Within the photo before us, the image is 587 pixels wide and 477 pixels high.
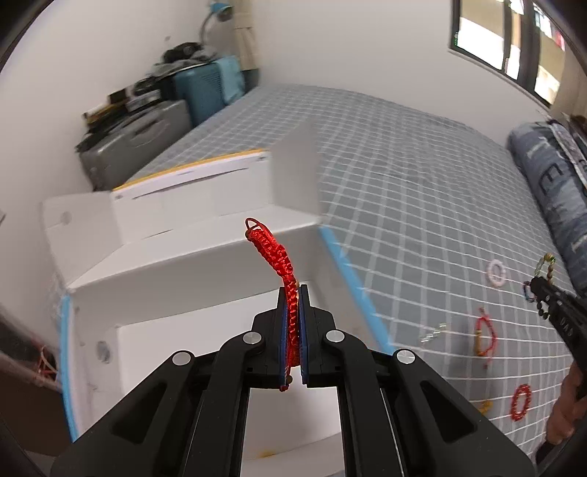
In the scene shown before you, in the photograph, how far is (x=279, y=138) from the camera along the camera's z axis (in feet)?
2.214

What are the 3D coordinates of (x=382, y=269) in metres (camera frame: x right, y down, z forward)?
(0.148, 0.046, 0.349)

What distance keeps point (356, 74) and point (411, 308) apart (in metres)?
1.070

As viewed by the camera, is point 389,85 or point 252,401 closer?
point 252,401

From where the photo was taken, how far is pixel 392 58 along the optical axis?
71.6 centimetres

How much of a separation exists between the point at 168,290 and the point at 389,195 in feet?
1.585

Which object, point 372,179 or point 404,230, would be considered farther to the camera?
point 372,179

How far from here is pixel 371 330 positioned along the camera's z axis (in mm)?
177

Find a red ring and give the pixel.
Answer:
(521, 402)

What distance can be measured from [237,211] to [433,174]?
0.579 m

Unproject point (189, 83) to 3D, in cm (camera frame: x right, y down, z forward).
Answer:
(-41.6, -63.9, 67.7)

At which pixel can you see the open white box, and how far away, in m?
[191, 264], 0.224 m

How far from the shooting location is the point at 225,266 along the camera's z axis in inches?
9.69

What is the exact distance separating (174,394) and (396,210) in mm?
499

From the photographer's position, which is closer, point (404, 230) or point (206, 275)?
point (206, 275)

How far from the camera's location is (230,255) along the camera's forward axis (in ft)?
0.777

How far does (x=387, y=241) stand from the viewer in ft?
1.284

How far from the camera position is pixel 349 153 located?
620 millimetres

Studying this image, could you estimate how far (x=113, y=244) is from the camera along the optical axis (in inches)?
13.04

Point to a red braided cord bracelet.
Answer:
(273, 253)
